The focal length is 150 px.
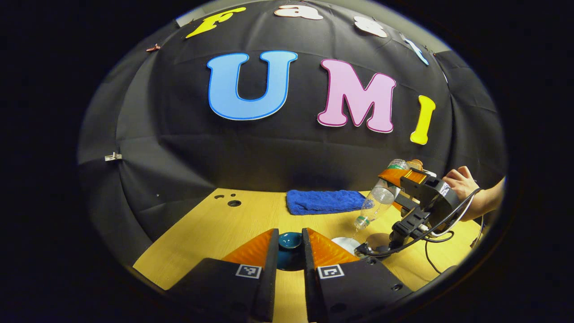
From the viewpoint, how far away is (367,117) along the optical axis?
0.49 meters

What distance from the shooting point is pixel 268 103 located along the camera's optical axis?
438 mm

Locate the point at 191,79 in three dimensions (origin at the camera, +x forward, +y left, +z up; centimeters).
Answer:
(37.0, 38.7, 37.9)

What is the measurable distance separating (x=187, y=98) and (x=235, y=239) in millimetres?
581

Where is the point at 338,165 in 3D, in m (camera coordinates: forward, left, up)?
(0.572, -0.196, -0.003)

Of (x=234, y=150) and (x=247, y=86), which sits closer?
(x=247, y=86)

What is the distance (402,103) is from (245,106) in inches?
26.46

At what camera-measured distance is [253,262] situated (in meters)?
0.08

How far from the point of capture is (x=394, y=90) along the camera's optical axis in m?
0.43

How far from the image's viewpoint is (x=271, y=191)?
0.64m

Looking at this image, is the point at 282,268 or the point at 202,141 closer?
the point at 282,268

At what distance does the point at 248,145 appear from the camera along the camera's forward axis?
0.51m

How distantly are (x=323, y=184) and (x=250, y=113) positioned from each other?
1.433 feet

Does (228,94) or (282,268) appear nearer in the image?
(282,268)

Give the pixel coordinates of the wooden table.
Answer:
[215, 229]

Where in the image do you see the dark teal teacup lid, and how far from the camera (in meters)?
(289,242), 0.120 meters

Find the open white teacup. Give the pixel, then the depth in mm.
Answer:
[346,244], 288 mm

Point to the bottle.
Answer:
(379, 199)

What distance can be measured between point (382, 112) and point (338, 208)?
47.0cm

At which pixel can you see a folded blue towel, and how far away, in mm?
(325, 202), 533 mm

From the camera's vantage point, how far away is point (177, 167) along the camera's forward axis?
1.662ft

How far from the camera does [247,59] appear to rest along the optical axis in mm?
370
